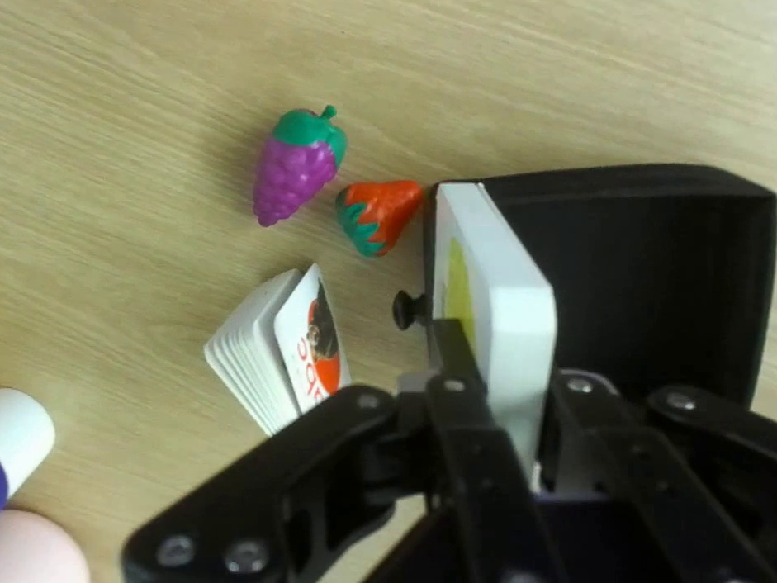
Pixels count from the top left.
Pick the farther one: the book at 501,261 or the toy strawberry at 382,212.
the toy strawberry
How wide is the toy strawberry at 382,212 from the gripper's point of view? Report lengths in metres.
about 0.044 metres
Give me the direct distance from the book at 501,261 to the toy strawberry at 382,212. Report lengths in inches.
about 7.7 inches
